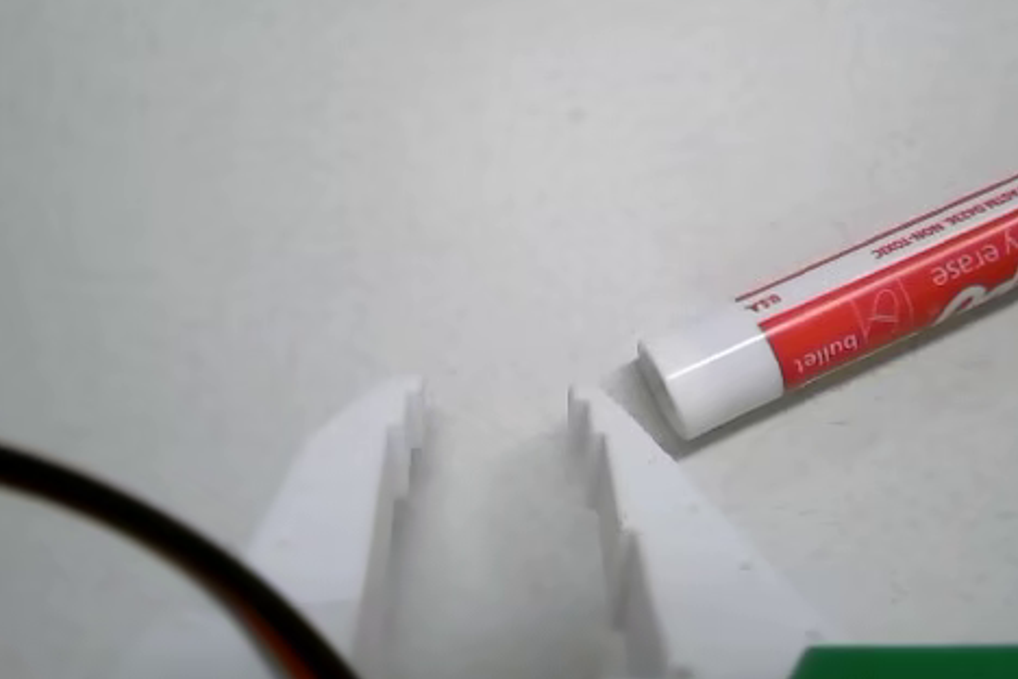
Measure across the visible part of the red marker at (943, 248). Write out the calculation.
Real size ≈ 1.8 cm
Edge pixels: (927, 213), (971, 310)
Size in pixels = sqrt((971 - 927)^2 + (310 - 213)^2) = 107 px
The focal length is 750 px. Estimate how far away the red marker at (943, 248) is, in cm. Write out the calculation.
Distance from the camera = focal length * real size / size in pixels = 750 * 1.8 / 107 = 12.6 cm
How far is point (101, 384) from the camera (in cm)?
13.9
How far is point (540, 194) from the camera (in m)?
0.140
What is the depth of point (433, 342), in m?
0.137
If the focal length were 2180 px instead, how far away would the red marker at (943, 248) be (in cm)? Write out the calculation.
Distance from the camera = focal length * real size / size in pixels = 2180 * 1.8 / 107 = 36.7 cm
